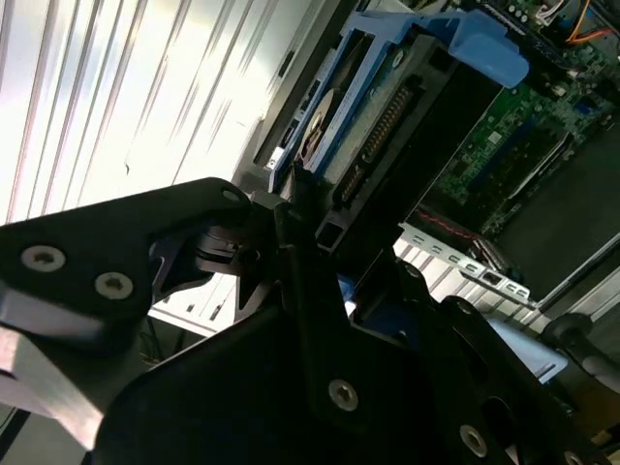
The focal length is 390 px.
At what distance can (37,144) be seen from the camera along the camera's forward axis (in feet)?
1.57

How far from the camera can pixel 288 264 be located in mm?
92

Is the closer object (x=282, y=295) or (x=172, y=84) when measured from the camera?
(x=282, y=295)

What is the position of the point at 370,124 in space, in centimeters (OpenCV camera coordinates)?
(2.0, -3.4, 12.2)

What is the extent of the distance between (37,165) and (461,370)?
1.881ft

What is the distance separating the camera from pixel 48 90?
1.461 feet

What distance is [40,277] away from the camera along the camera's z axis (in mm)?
62

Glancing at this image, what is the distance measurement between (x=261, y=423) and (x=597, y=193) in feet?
1.59

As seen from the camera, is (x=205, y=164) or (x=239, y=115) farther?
(x=205, y=164)

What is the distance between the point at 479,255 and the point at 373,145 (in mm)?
320

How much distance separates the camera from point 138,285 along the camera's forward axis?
7.0 centimetres

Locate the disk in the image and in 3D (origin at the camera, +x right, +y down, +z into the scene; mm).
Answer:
(373, 108), at (21, -40, 125)

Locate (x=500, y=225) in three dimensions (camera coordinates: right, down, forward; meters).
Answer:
(0.267, -0.008, 0.532)

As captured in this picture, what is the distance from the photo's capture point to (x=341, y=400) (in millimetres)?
64

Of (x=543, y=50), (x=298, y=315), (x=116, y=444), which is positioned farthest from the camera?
(x=543, y=50)

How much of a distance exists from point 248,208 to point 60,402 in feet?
0.21

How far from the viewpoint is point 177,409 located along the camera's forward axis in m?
0.06

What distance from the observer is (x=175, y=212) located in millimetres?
92
